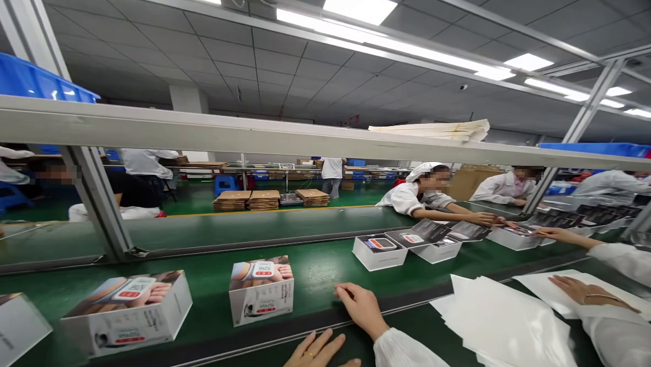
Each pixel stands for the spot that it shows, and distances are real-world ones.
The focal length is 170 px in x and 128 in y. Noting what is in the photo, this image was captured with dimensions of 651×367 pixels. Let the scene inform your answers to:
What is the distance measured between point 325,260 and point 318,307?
0.598ft

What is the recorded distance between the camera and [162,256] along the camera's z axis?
0.53 meters

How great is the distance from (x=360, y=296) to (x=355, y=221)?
0.78 meters

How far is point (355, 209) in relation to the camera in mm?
1144

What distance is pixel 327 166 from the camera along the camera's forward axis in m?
3.46

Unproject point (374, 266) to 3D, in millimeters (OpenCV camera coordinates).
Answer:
(158, 351, 540)

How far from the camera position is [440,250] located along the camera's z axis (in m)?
0.59

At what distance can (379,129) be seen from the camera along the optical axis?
44.7 centimetres

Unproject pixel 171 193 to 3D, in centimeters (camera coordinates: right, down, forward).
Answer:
(-313.3, 26.1, 348.9)

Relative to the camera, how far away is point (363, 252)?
56.3 cm

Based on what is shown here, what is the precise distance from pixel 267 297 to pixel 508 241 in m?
1.04

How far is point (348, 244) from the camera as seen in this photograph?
65.0 centimetres

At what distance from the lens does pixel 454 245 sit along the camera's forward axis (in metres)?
0.62

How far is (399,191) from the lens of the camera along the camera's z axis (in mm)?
1186

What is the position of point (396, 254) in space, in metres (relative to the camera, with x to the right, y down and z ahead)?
(0.234, 0.309, 0.556)
